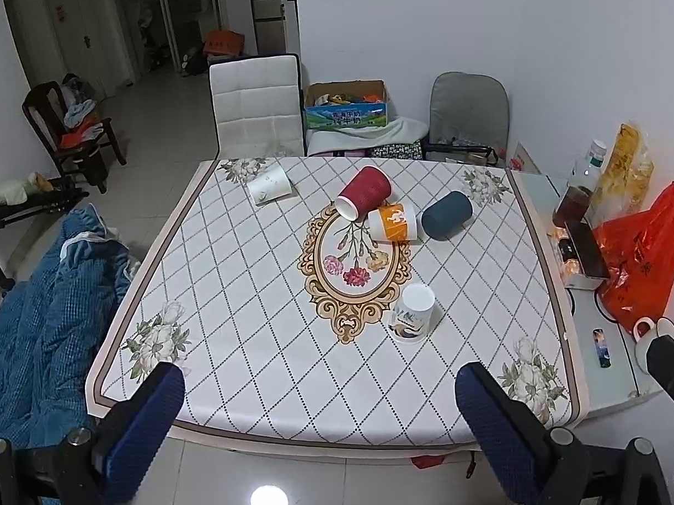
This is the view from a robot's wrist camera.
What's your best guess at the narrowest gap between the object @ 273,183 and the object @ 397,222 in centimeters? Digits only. 21
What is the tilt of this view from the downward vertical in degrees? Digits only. 42
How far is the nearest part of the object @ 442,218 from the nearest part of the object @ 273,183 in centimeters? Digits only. 30
